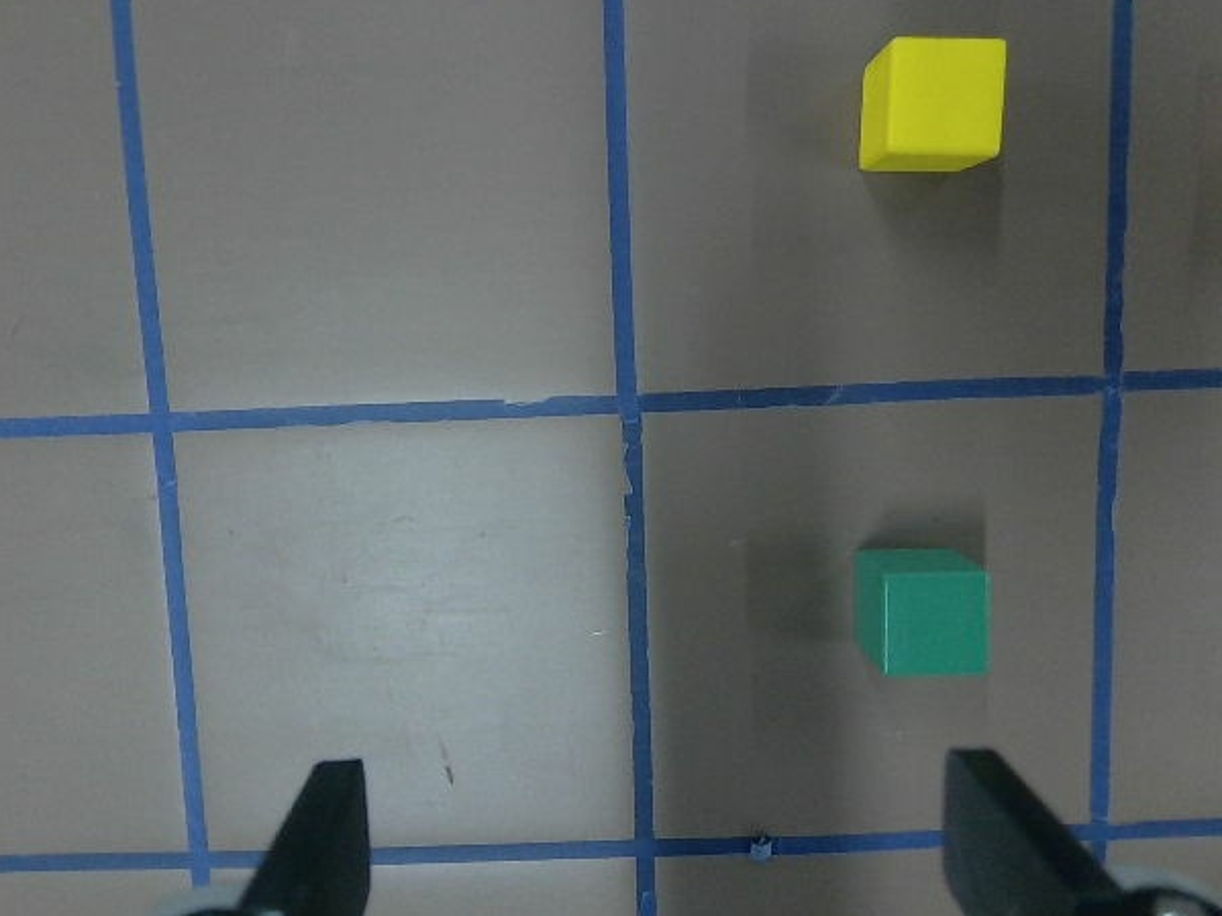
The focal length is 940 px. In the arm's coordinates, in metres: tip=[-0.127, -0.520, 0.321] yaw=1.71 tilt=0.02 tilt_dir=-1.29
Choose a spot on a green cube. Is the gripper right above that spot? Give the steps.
Green cube: at (921, 596)
Spot straight below the gripper: (614, 478)
Error right in the image ≈ 0.143 m
Error up in the image ≈ -0.050 m
Image right, in the arm's axes = (cos(yaw), sin(yaw)) = (cos(1.71), sin(1.71)) = (-0.139, 0.990)
Image up, in the arm's axes = (-sin(yaw), cos(yaw)) = (-0.990, -0.139)
Move = error right · image right + error up · image up = 0.143 · (-0.139, 0.990) + (-0.050) · (-0.990, -0.139) = (0.030, 0.149) m
Goal = tip + move = (-0.127, -0.520) + (0.030, 0.149) = (-0.097, -0.371) m
Length of the move = √(0.030² + 0.149²) = 0.152 m
Lined up (within 0.02 m)? 0.152 ≥ 0.02, so no
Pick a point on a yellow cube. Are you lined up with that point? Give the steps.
Yellow cube: at (933, 90)
Spot straight below the gripper: (614, 478)
Error right in the image ≈ 0.140 m
Error up in the image ≈ 0.178 m
Image right, in the arm's axes = (cos(yaw), sin(yaw)) = (cos(1.71), sin(1.71)) = (-0.139, 0.990)
Image up, in the arm's axes = (-sin(yaw), cos(yaw)) = (-0.990, -0.139)
Move = error right · image right + error up · image up = 0.140 · (-0.139, 0.990) + 0.178 · (-0.990, -0.139) = (-0.196, 0.114) m
Goal = tip + move = (-0.127, -0.520) + (-0.196, 0.114) = (-0.323, -0.406) m
Length of the move = √((-0.196)² + 0.114²) = 0.227 m
Lined up (within 0.02 m)? 0.227 ≥ 0.02, so no
